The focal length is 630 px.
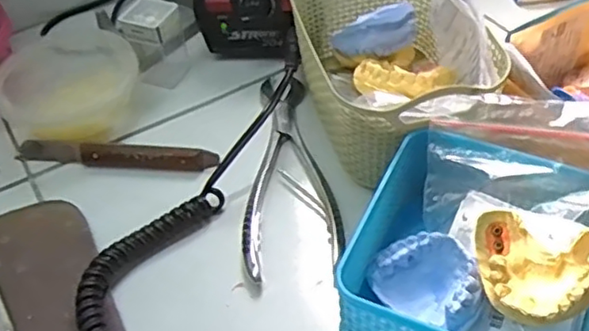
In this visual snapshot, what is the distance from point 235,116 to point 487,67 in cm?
20.4

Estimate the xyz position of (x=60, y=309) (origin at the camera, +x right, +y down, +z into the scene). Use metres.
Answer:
(-0.140, 0.086, 0.386)

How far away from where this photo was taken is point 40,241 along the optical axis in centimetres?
42.9

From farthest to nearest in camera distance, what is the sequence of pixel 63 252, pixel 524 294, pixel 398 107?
pixel 63 252 → pixel 398 107 → pixel 524 294

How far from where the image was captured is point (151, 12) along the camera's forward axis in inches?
19.66

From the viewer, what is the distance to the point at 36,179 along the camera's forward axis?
468 mm

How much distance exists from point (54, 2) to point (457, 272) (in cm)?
52.0

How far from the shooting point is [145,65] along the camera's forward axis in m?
0.537

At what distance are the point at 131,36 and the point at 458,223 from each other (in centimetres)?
28.3

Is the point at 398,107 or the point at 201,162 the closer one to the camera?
the point at 398,107

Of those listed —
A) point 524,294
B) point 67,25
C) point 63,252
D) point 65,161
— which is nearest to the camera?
point 524,294

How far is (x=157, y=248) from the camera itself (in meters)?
0.412

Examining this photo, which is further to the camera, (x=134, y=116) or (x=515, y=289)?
(x=134, y=116)

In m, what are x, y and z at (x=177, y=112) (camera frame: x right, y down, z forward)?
(-0.092, -0.042, 0.510)

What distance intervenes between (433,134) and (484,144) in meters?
0.031

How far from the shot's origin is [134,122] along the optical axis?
0.504 metres

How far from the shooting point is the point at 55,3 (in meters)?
0.669

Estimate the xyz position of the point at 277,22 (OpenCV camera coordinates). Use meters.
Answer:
(-0.012, -0.113, 0.504)

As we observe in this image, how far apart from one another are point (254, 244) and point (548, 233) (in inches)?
7.06

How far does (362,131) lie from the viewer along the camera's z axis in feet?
1.261

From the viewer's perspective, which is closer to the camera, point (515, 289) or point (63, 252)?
point (515, 289)

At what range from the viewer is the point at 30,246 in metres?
0.426
